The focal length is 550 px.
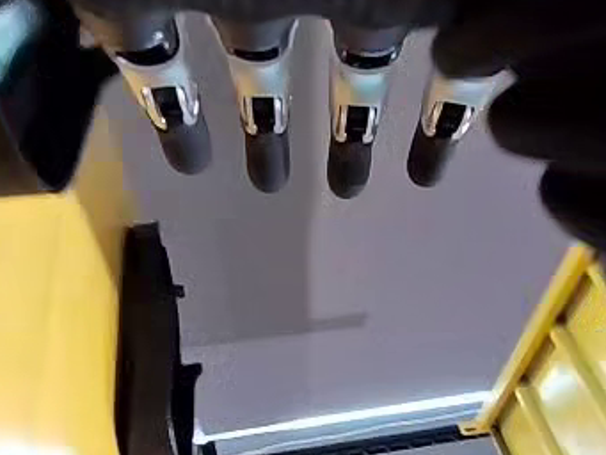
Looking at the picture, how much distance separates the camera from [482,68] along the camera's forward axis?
0.081 meters

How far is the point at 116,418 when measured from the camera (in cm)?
42.0

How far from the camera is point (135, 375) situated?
43.6cm

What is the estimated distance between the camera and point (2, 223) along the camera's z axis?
264mm

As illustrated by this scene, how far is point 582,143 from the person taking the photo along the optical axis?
0.072 m
